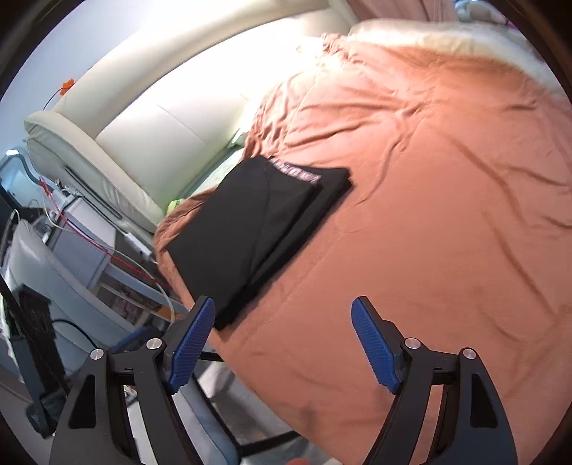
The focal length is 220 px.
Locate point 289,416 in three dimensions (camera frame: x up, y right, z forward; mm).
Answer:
(-185, 9, 183)

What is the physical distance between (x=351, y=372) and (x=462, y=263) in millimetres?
180

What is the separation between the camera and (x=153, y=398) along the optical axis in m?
0.047

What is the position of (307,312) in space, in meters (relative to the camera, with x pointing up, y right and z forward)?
(-0.084, 0.032, 0.255)

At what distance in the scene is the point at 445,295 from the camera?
0.631ft

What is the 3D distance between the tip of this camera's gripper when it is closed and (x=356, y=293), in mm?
145

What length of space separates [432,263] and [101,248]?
28.25 inches

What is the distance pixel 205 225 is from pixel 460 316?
455 mm

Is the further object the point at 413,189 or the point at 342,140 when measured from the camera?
the point at 342,140

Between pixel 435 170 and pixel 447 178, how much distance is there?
0.093 ft

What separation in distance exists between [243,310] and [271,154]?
0.408 metres

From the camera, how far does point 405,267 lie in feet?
0.772

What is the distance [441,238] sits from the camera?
0.234m

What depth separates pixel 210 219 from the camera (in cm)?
44.7

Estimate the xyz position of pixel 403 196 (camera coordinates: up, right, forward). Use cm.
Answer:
(6.8, 18.6, 30.0)

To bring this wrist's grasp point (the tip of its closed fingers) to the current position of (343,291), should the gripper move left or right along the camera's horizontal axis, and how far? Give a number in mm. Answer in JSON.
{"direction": "right", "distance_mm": 73}

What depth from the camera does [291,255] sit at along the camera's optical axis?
0.323m

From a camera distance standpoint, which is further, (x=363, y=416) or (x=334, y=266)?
(x=334, y=266)

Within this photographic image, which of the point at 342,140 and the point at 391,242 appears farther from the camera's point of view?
the point at 342,140

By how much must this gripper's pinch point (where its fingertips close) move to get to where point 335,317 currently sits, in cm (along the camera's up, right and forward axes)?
(-4.9, 6.1, 10.8)

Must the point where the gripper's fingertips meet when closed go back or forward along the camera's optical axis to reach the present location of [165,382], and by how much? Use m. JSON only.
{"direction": "back", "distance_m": 0.071}

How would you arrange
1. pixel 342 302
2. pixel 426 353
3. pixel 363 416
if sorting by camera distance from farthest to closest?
pixel 342 302 > pixel 363 416 > pixel 426 353

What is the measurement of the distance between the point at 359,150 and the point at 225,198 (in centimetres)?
30.3

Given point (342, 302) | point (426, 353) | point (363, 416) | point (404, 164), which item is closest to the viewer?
point (426, 353)

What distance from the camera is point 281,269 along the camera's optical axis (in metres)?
0.313

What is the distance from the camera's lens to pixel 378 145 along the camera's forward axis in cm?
39.9

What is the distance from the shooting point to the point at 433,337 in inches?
6.84
